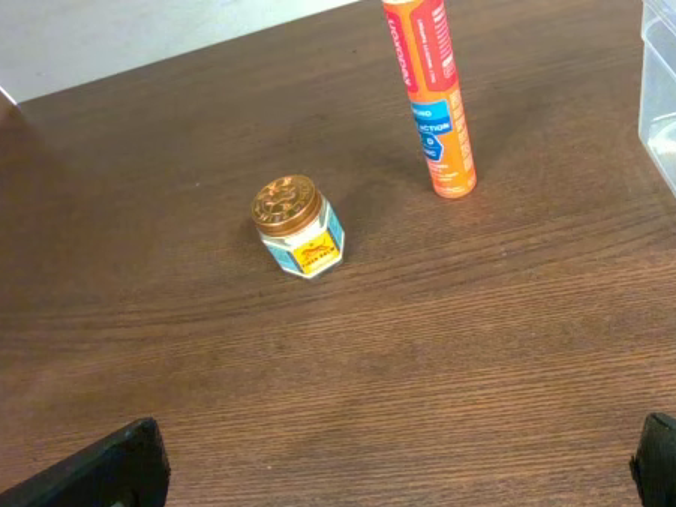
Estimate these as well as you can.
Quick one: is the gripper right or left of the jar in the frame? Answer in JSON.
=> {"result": "right"}
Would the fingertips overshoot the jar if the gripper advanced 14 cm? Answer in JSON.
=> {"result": false}
